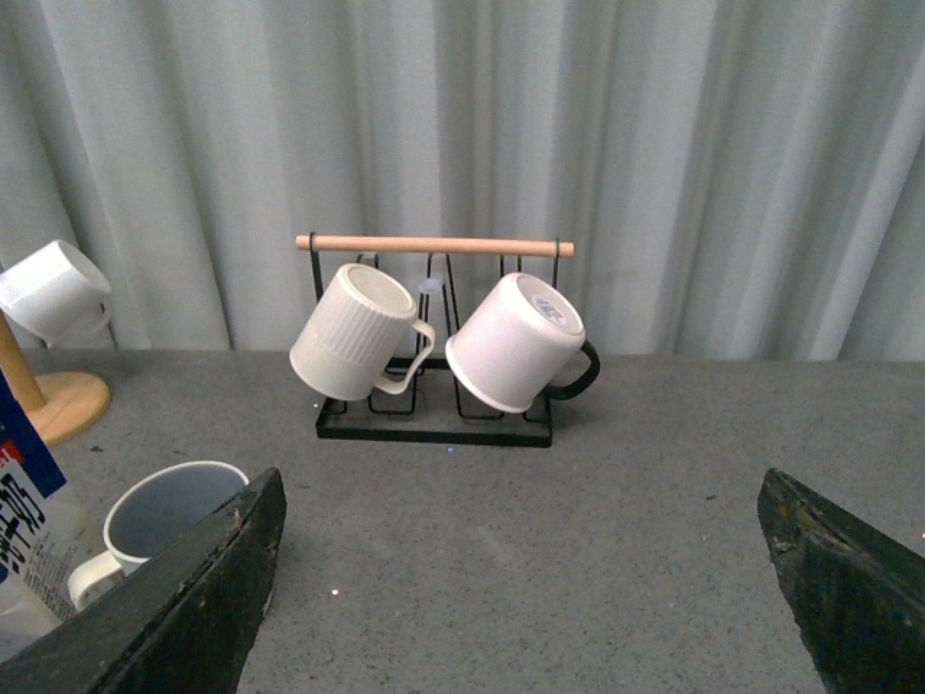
Do we move right or left to line up with the cup at (364, 314)?
The cup at (364, 314) lies to the gripper's left.
Tell me how far into the scene the cup at (364, 314) sits, measured from the camera. Roughly is fine.
From the lens, the cup at (364, 314) is about 46 cm away.
